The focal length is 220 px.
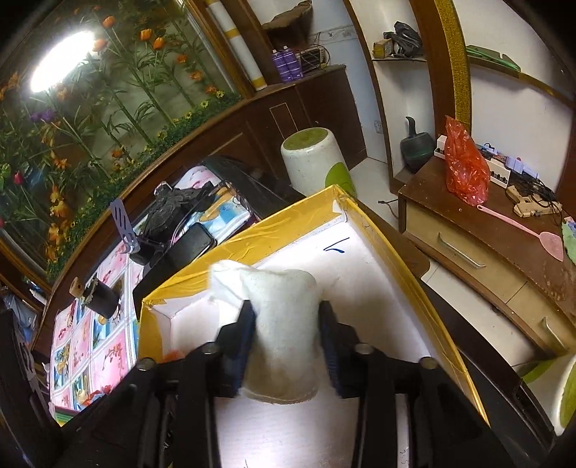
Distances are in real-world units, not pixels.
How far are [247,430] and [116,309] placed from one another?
1.086ft

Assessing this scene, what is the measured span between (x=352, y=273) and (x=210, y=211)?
257 millimetres

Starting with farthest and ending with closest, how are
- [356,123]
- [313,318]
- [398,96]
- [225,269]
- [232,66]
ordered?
[356,123] > [232,66] > [398,96] > [225,269] > [313,318]

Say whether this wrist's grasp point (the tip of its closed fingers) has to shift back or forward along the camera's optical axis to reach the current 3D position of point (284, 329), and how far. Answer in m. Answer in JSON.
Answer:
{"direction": "back", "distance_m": 0.029}

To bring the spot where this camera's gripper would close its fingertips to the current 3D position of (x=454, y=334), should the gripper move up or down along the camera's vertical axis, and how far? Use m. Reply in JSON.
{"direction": "down", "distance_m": 0.027}

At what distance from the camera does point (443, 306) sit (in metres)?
0.133

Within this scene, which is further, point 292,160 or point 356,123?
point 356,123

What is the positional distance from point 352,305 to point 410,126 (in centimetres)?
118.8

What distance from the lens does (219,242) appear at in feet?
0.921

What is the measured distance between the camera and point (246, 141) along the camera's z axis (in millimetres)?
1163

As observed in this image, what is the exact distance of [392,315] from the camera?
0.441 ft

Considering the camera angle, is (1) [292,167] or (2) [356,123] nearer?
(1) [292,167]

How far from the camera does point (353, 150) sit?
1.414 metres

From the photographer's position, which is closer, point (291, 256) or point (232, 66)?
point (291, 256)

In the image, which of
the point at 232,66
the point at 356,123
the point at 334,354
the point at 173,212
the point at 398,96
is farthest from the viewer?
the point at 356,123

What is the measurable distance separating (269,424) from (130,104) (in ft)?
4.528

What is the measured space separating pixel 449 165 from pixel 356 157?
96.7 cm

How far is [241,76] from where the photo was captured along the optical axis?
0.935 metres

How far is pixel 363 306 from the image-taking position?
0.149 m

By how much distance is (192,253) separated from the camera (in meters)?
0.283

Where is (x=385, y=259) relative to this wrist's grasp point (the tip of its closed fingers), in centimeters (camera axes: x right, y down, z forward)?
(6.7, -2.9, 1.0)

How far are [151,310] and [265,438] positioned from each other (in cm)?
17.6

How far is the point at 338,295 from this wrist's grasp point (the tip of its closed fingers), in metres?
0.052

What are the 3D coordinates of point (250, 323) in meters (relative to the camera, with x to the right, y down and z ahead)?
(-0.015, 0.035, 0.097)

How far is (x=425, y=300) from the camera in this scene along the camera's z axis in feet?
0.311

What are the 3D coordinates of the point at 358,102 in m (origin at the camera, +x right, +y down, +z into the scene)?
(0.491, -0.963, 1.162)

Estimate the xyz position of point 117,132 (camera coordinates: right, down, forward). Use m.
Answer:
(-0.905, -0.629, 0.815)
